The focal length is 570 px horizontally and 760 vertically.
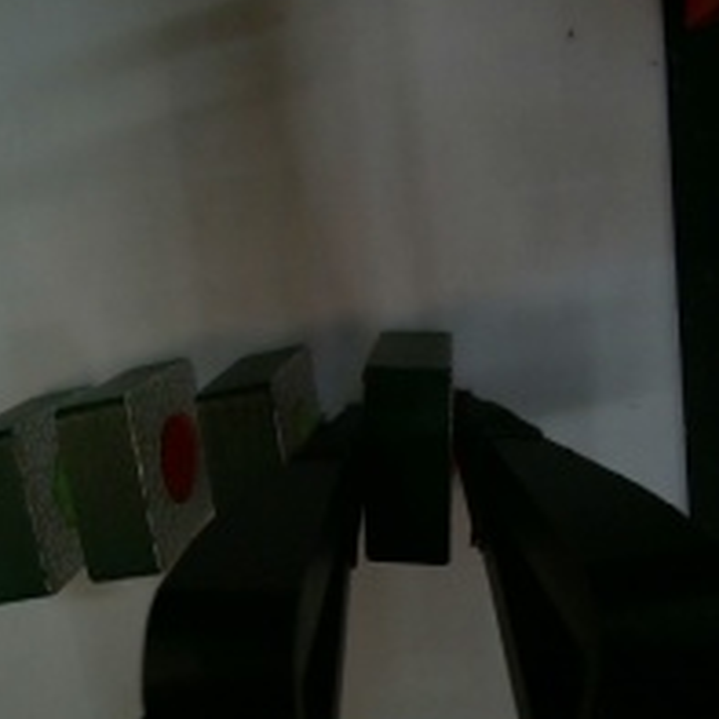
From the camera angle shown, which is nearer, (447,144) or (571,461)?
(571,461)

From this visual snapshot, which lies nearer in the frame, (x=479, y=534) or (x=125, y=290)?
(x=479, y=534)

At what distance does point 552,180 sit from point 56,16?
0.145 metres

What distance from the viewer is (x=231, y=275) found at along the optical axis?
17.1 centimetres

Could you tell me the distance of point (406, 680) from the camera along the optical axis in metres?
0.182

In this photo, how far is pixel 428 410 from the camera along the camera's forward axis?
0.123m

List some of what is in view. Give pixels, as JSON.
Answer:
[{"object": "sushi roll", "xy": [140, 476]}, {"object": "end block", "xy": [410, 355]}]

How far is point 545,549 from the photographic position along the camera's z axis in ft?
0.281

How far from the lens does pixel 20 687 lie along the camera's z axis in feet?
0.690

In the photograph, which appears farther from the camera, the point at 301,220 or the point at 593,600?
the point at 301,220

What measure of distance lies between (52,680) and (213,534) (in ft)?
0.535

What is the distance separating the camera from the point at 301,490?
99 millimetres

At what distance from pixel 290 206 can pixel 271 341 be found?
0.100ft

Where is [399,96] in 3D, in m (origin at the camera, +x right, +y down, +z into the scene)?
(0.011, -0.054, 0.155)

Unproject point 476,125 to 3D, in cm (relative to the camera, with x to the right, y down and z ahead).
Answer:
(3.2, -4.7, 15.3)

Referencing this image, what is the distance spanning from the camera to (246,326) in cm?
17.3

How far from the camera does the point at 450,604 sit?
175 millimetres

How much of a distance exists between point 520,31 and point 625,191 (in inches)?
1.69
